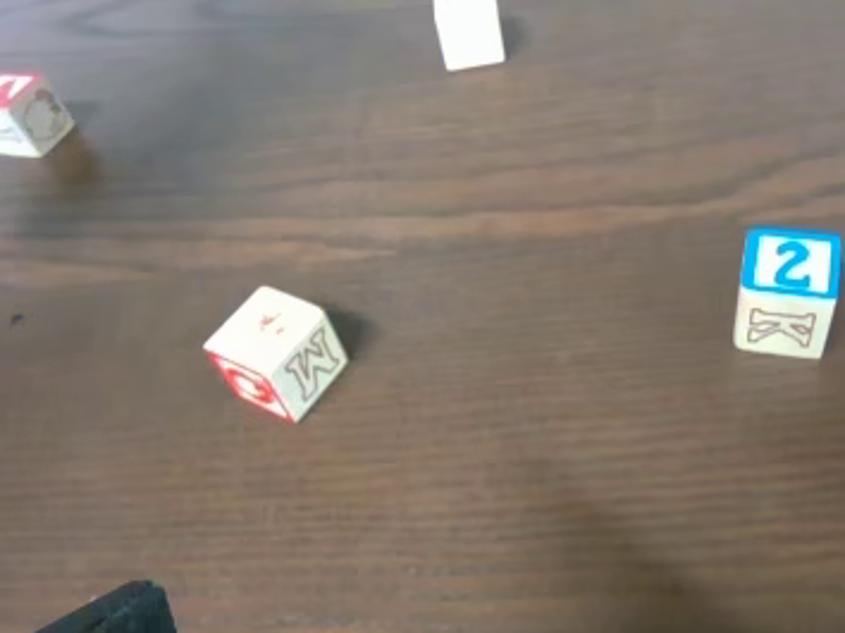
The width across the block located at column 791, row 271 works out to 2.9 cm.
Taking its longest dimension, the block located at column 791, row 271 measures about 4.1 cm.
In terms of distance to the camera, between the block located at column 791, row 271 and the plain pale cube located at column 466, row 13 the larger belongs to the plain pale cube.
